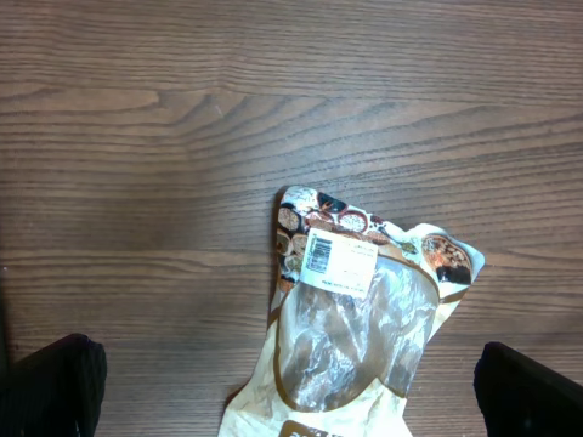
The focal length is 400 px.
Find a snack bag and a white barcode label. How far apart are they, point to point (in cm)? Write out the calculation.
Snack bag: at (375, 279), depth ≈ 27.1 cm
White barcode label: at (340, 256), depth ≈ 27.1 cm
Offset in the image plane ≈ 2.9 cm
Depth offset = 27.1 − 27.1 = 0.0 cm
Distance = √(offset in the image plane² + depth offset²) = √(2.9² + 0.0²) = 2.9 cm
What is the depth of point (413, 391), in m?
0.330
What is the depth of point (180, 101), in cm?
30.1
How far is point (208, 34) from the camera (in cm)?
30.2
